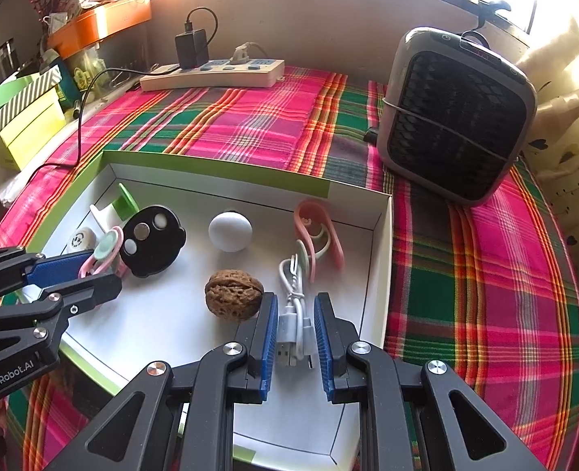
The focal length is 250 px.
In this image, the depth of the spot at (335, 183) is roughly 5.5 inches.
The spot at (428, 264) has a depth from the camera of 5.9 inches.
The spot at (116, 140) lies at roughly 9.5 inches from the camera.
